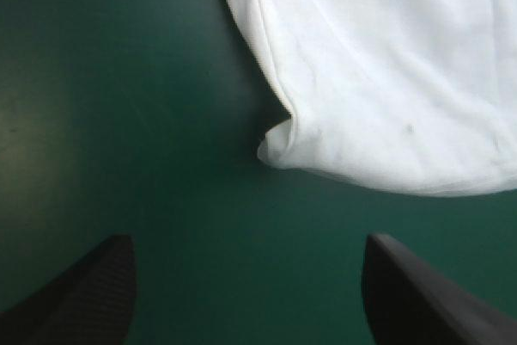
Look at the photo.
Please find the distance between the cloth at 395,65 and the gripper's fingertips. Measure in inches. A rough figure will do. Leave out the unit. 5
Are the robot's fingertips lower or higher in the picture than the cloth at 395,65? lower
